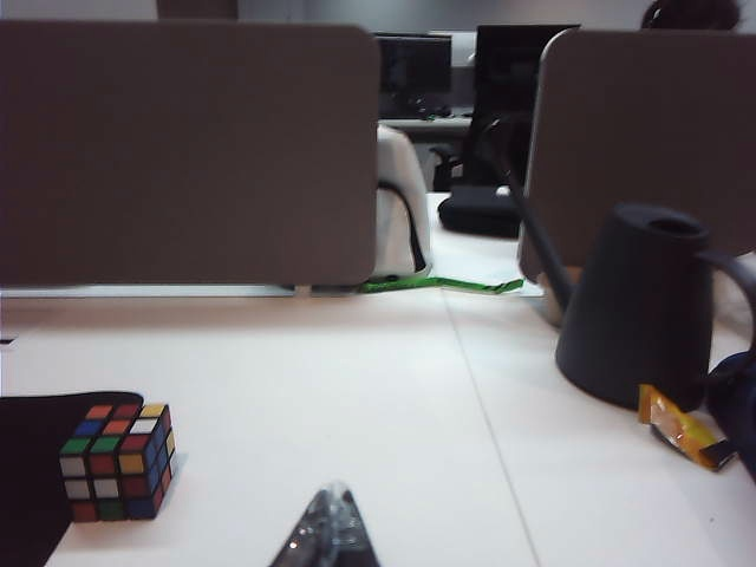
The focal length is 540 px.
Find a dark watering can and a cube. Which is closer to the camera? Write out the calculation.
Dark watering can: pixel (644, 307), depth ≈ 49.5 cm
Cube: pixel (116, 462), depth ≈ 36.3 cm
Depths: 36.3 < 49.5
Answer: cube
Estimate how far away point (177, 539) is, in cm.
36.6
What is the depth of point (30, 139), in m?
0.65
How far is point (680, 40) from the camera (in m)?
0.63
